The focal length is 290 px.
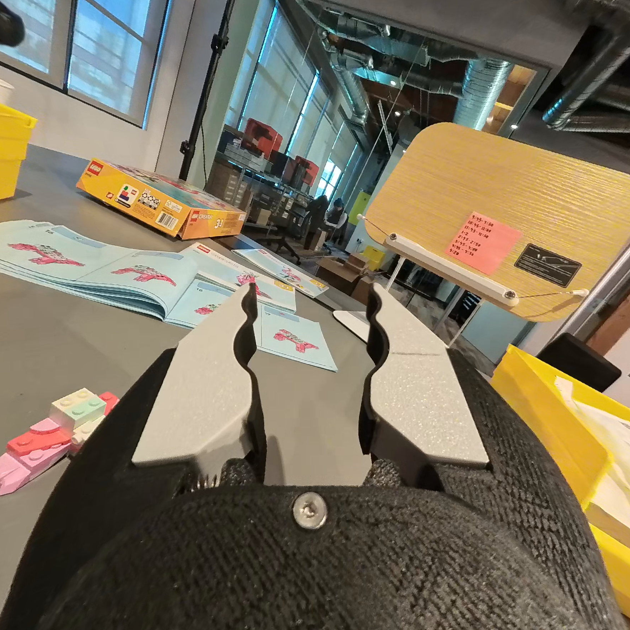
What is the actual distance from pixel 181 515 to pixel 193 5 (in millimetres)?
4212

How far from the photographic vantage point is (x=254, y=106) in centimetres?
413.5

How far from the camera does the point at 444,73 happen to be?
11.696ft

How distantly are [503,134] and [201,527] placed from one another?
4.296m

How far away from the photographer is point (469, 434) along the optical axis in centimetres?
6.7

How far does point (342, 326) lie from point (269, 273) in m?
0.186

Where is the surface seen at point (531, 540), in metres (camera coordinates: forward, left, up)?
(0.050, -0.037, -0.039)

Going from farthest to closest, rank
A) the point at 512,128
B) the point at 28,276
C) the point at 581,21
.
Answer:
the point at 512,128 → the point at 581,21 → the point at 28,276

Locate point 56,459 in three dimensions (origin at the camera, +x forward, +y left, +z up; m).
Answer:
(0.140, 0.126, -0.070)

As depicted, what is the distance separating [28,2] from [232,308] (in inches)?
135.48

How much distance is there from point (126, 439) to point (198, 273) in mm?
375

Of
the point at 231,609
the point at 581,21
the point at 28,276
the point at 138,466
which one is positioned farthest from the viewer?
the point at 581,21

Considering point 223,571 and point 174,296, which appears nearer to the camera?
point 223,571

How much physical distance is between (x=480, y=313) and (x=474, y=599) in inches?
202.09

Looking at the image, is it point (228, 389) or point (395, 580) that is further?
point (228, 389)

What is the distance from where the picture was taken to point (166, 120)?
3086 mm

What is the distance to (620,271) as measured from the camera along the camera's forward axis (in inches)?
139.74

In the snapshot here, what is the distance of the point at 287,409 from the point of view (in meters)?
0.251

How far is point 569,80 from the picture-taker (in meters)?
2.436

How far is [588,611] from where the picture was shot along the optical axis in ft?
0.142

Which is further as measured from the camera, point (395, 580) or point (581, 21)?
point (581, 21)

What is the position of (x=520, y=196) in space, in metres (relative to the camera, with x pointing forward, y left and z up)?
(0.434, -0.310, 0.180)

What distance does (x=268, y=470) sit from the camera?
19.1 cm
